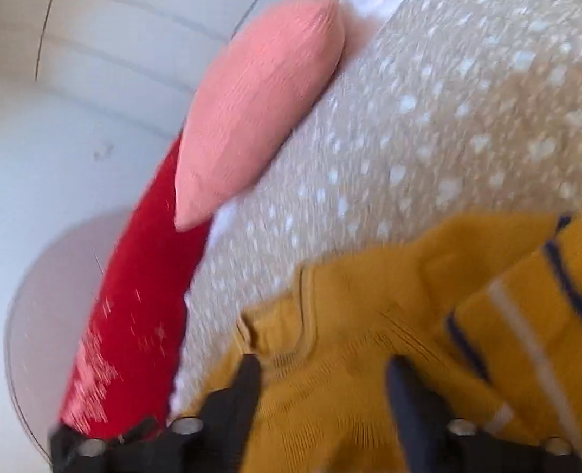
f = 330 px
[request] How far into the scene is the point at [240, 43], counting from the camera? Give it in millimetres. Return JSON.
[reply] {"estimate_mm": 397}
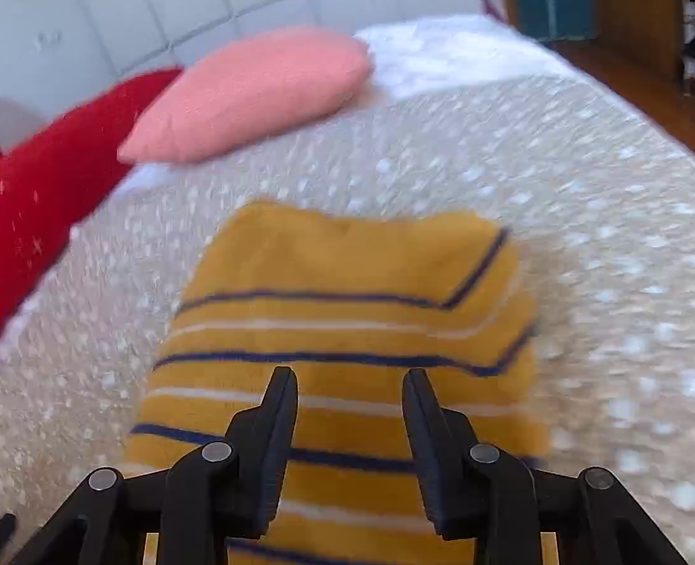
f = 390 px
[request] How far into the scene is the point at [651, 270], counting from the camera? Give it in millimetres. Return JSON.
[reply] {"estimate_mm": 219}
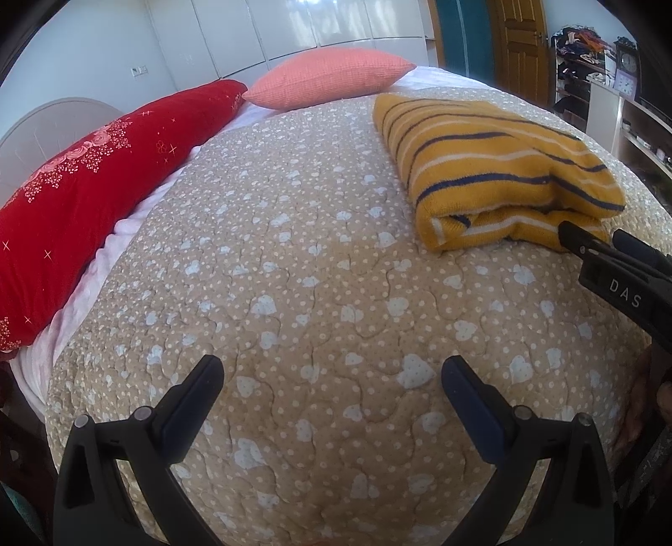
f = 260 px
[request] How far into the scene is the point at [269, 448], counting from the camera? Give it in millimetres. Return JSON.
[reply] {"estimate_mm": 110}
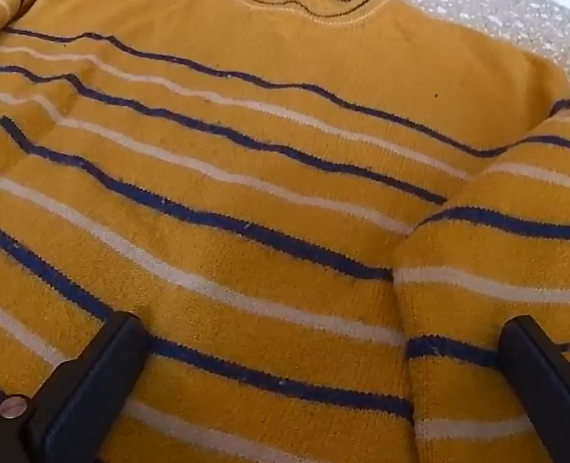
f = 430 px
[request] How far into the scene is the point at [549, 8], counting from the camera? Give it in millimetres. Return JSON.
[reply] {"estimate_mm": 369}
